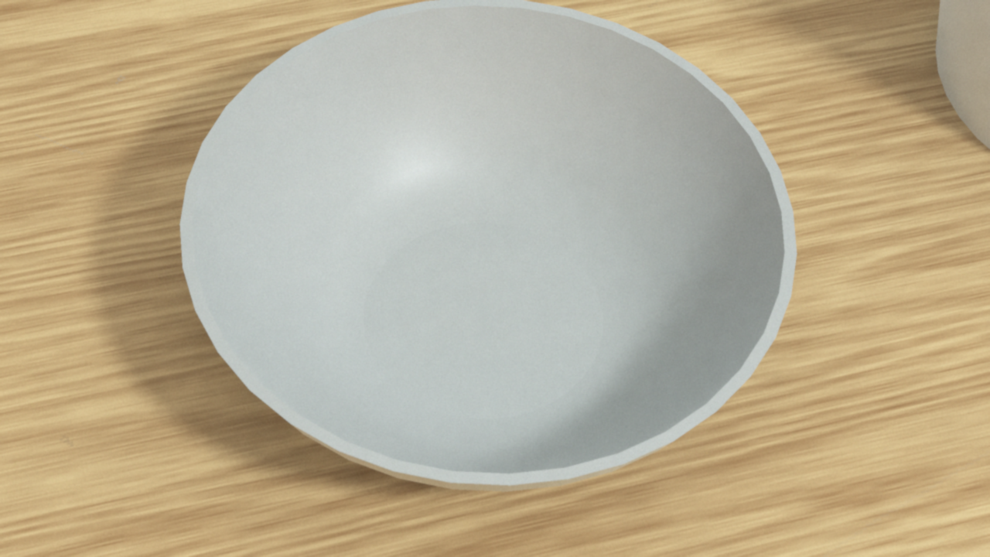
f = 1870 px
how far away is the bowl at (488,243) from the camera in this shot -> Seen from the camera, the bowl at (488,243) lies at a depth of 512 millimeters.
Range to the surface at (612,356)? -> As far as I can tell, the surface at (612,356) is 491 millimeters from the camera.
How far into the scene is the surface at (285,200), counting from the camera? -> The camera depth at the surface at (285,200) is 496 millimeters.
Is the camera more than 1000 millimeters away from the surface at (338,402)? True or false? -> false
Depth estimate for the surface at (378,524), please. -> The camera is separated from the surface at (378,524) by 464 millimeters.
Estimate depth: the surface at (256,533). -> From where the picture was taken, the surface at (256,533) is about 461 millimeters away.
